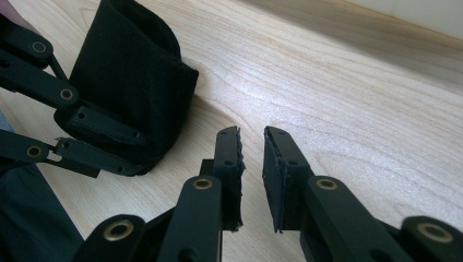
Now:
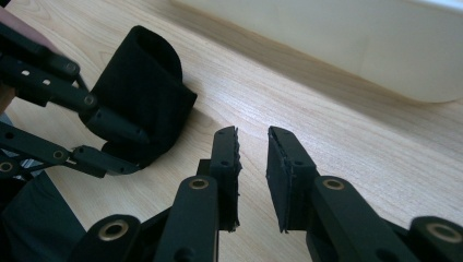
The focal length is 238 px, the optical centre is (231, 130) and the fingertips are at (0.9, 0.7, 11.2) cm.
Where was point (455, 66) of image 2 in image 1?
out of view
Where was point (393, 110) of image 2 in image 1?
[439, 59]
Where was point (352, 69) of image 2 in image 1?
[383, 8]
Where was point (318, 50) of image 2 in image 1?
out of view
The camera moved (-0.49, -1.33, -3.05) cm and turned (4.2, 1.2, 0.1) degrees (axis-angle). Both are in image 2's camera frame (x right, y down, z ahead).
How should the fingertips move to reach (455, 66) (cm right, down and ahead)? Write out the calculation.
Match in image 1: out of view, so can't triangulate
Estimated depth ≈ 10.3 cm
Right of the camera = (x - centre x) · depth / focal length = (455 - 231) · 10.3 / 238 = 9.7 cm
Down from the camera = (y - centre y) · depth / focal length = (66 - 130) · 10.3 / 238 = -2.8 cm
Offset = (right, down, depth) - fingertips = (9.7, -2.8, 10.3) - (0.9, 0.7, 11.2) = (8.8, -3.5, -0.9) cm
Between the fingers? no
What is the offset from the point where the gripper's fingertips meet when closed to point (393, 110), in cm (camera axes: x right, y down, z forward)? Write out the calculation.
Match in image 1: (439, 59)
Lens distortion: small
With the camera's turn undone = (439, 59) rotated by (-4.2, -1.2, -0.1) degrees = (427, 78)
Shift in x = 427 - 393 = 34 px
Pixels from centre = 427 - 231 = 196 px
Depth = (focal length · move right - pixels from centre · move ahead) / shift = (238 · (-0.49) - 196 · (-3.05)) / 34 = (-116.62 - (-597.8)) / 34 = 481.18 / 34 = 14.2 cm
Right of the camera = (x - centre x) · depth / focal length = (393 - 231) · 14.2 / 238 = 9.7 cm
Down from the camera = (y - centre y) · depth / focal length = (110 - 130) · 14.2 / 238 = -1.2 cm
Offset = (right, down, depth) - fingertips = (9.7, -1.2, 14.2) - (0.9, 0.7, 11.2) = (8.8, -1.9, 3.0) cm
Between the fingers? no
